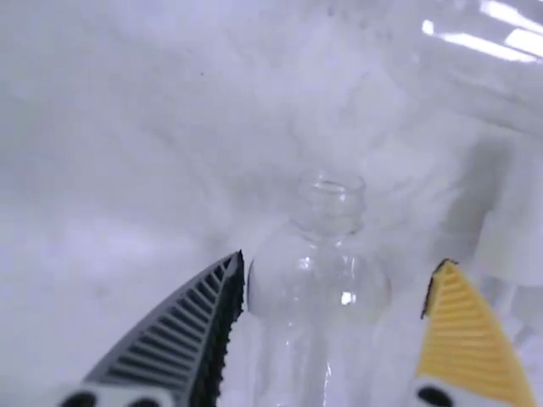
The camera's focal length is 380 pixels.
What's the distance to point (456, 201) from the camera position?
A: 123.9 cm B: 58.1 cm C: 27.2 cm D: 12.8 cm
D
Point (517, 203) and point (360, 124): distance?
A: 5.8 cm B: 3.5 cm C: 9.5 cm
A
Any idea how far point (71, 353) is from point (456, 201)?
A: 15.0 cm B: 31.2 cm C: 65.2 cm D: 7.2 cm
A
